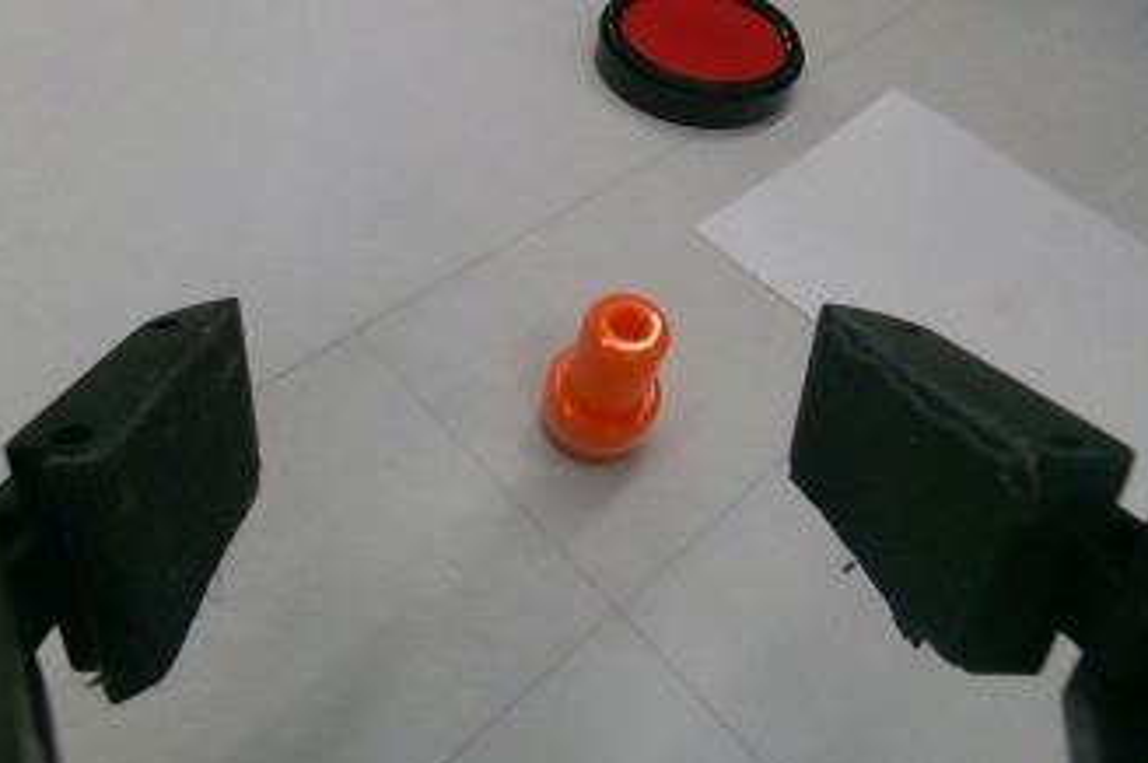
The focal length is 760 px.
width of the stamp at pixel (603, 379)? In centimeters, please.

2.5 cm

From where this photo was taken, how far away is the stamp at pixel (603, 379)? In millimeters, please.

158 mm

